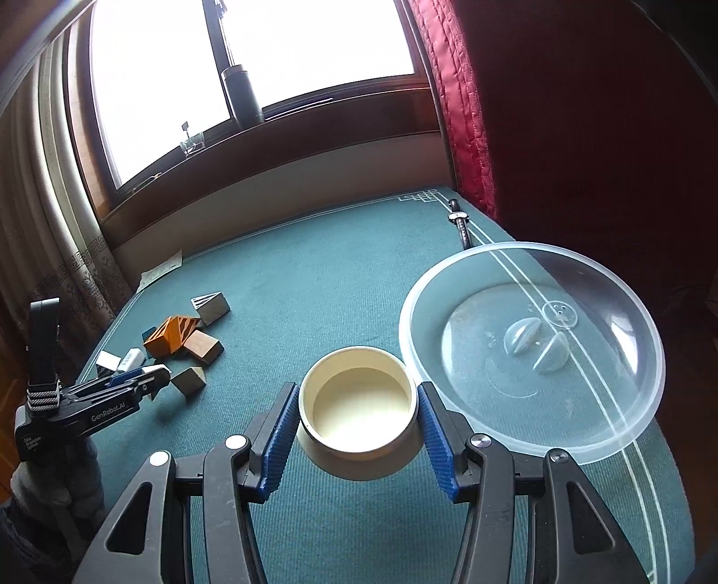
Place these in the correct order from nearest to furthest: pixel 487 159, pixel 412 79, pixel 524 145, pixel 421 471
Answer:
1. pixel 421 471
2. pixel 524 145
3. pixel 487 159
4. pixel 412 79

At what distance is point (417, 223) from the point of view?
413 mm

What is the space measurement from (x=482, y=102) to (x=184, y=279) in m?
0.61

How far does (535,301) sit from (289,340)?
0.815ft

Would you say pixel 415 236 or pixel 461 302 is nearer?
pixel 461 302

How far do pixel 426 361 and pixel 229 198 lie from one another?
603 millimetres

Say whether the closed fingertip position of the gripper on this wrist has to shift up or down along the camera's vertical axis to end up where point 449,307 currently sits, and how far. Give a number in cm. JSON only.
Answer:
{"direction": "up", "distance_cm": 4.5}

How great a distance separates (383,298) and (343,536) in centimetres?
22.3

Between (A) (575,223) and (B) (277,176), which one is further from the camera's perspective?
(B) (277,176)

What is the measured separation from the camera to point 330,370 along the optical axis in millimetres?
125

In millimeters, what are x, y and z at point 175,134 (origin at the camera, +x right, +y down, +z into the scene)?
(-517, -506, 516)

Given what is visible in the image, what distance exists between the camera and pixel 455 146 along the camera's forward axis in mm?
423

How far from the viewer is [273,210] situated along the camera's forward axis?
0.59 m

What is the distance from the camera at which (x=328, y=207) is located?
57.5 centimetres

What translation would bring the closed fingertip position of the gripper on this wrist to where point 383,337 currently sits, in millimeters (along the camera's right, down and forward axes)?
(19, -17, 117)

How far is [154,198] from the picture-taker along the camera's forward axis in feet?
1.74

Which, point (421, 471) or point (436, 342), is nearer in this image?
point (421, 471)

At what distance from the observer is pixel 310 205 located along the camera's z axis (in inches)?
23.11

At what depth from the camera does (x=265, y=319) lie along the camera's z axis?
0.31 meters

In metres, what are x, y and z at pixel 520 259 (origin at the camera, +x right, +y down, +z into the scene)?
(0.190, -0.067, 0.286)

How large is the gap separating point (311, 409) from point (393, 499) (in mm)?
84

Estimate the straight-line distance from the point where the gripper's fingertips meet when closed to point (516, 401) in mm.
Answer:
117

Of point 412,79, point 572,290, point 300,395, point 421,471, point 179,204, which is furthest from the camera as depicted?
point 179,204

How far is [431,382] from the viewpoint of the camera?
11.3cm

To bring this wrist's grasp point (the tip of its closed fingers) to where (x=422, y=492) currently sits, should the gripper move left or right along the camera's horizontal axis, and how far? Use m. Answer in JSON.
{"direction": "right", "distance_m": 0.036}

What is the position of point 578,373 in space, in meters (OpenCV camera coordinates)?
(0.169, 0.044, 0.163)

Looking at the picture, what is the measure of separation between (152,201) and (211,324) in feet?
1.70
